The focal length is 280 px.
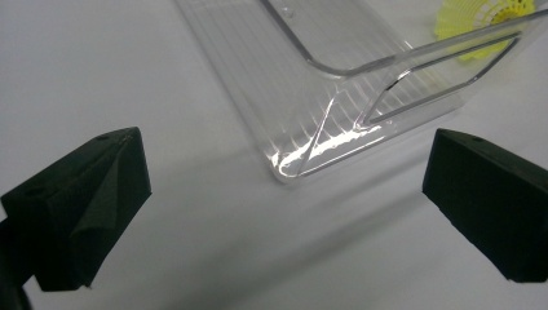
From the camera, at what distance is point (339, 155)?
16.0cm

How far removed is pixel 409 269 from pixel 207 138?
120mm

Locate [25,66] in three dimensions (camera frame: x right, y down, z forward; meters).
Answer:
(-0.142, -0.051, 0.159)

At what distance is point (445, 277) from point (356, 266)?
0.04m

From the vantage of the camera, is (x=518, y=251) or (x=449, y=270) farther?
(x=449, y=270)

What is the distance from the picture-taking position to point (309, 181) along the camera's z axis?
149 millimetres

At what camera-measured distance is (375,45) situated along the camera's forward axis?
21.7 cm

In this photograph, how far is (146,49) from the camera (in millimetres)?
179

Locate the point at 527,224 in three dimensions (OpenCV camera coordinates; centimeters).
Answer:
(5.5, 1.5, 6.1)

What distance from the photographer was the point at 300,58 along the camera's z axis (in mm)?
196

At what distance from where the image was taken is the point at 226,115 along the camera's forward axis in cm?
16.2

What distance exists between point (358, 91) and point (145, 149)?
0.14 meters

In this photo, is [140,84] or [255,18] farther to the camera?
[255,18]

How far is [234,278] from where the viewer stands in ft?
0.39

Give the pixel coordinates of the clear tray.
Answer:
(336, 109)

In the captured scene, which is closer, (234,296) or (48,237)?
(48,237)

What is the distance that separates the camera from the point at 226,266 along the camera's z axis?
0.12 m

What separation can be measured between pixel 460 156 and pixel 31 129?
185 mm
